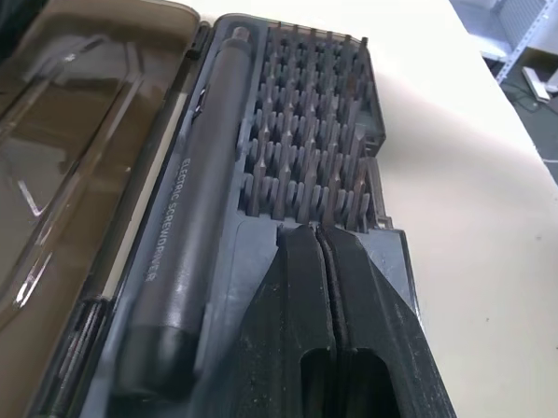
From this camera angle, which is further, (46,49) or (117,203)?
(46,49)

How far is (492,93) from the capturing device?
226 mm

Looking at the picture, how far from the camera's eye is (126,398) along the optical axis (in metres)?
0.07

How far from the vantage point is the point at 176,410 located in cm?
7.5

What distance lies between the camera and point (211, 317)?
8.4 centimetres

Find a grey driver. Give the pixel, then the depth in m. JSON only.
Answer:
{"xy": [183, 234], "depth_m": 0.093}

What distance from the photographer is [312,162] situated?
12.1 cm

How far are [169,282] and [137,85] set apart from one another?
0.11 metres

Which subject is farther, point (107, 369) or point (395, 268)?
point (395, 268)

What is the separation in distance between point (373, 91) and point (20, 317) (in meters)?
0.15

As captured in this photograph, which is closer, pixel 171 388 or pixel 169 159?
pixel 171 388

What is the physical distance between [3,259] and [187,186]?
55 millimetres

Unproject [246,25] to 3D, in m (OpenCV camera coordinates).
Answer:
(-0.015, -0.084, 0.167)

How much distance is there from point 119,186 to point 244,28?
92 mm

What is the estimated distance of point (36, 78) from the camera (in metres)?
0.15

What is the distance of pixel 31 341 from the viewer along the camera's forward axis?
0.302 ft

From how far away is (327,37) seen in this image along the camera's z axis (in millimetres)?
174

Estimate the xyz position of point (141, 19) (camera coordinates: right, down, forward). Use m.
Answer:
(-0.073, -0.101, 0.192)
